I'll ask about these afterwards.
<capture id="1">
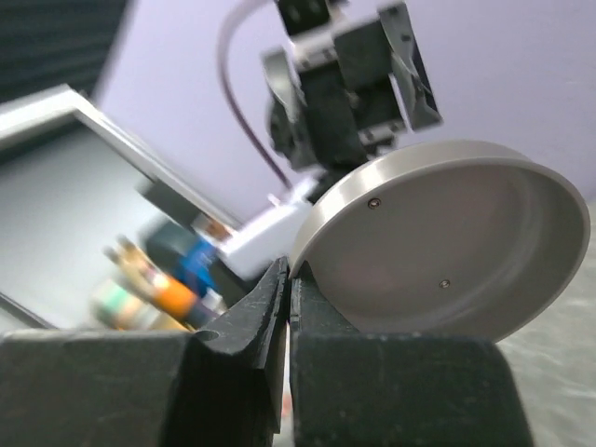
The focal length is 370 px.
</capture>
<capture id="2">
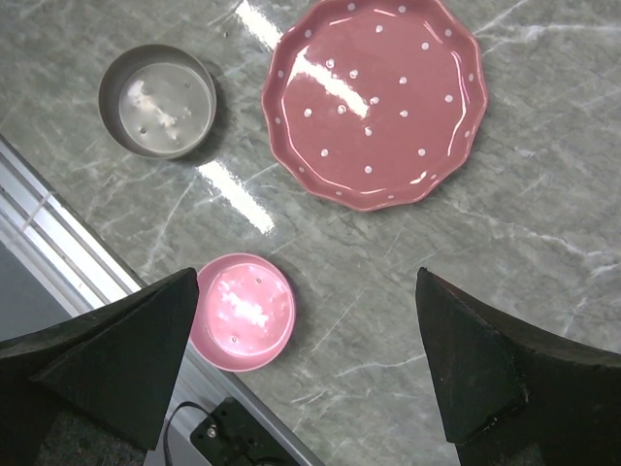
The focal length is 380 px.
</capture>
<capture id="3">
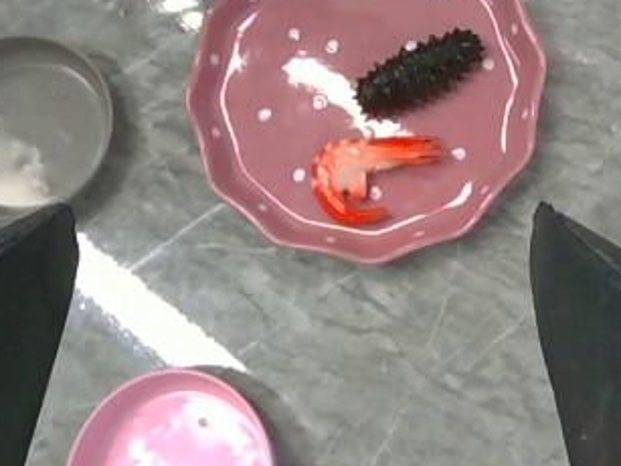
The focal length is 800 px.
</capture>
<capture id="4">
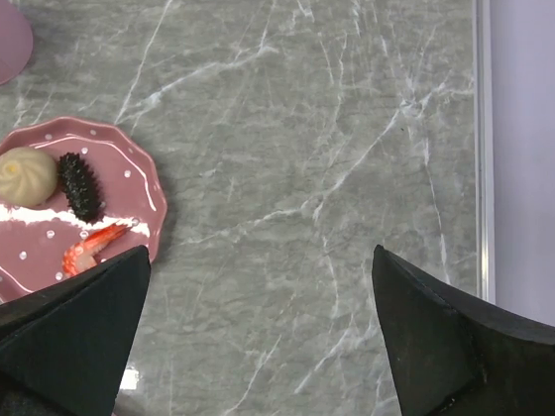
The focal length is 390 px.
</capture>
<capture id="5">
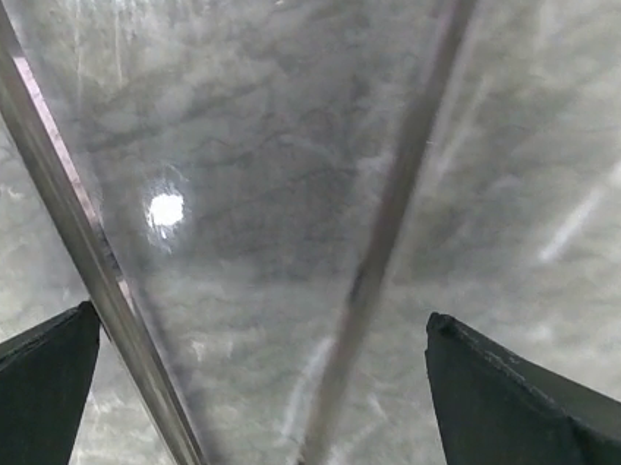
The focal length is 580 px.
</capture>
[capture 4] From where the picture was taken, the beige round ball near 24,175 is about 357 mm away.
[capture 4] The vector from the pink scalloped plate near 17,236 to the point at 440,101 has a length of 480 mm.
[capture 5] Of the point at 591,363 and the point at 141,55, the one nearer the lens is the point at 141,55.
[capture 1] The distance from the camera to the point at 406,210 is 145 mm.
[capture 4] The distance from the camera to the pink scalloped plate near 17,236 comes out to 378 mm.
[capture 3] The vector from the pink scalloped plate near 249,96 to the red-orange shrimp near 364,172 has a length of 82 mm.
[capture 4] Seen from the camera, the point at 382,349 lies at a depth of 401 mm.
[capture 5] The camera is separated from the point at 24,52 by 136 mm.
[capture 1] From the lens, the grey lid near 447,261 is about 167 mm away.
